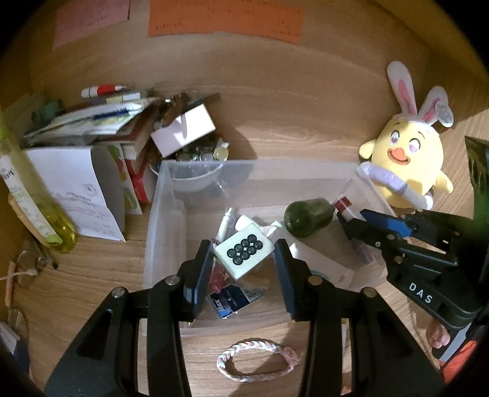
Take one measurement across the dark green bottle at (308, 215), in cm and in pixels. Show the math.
True span ≈ 3.8 cm
Edge pixels: (300, 200), (317, 231)
Span in pixels = √((317 − 300)² + (231 − 200)²) = 35 px
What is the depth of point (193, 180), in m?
0.21
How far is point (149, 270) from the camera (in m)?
0.10
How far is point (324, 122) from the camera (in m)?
0.29
